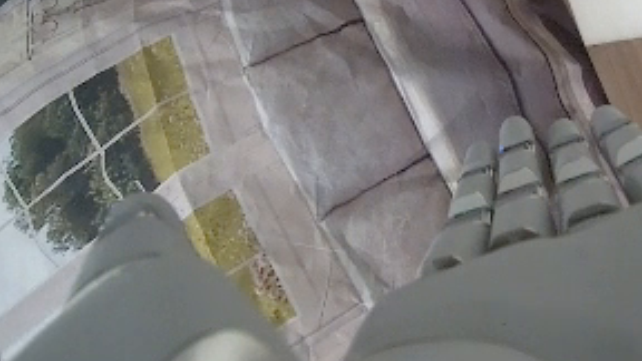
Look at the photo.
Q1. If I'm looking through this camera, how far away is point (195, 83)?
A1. Around 0.624 m.

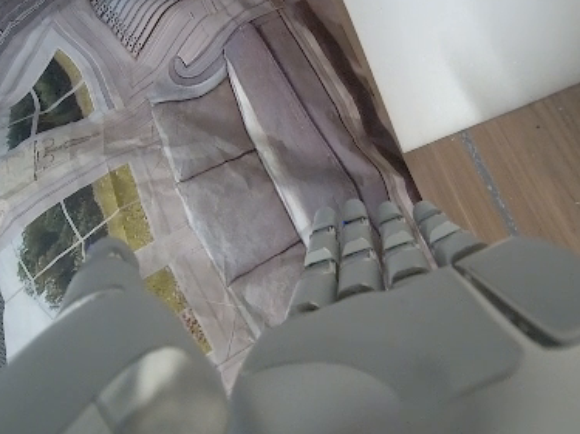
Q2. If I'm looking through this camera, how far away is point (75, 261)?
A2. Around 0.628 m.

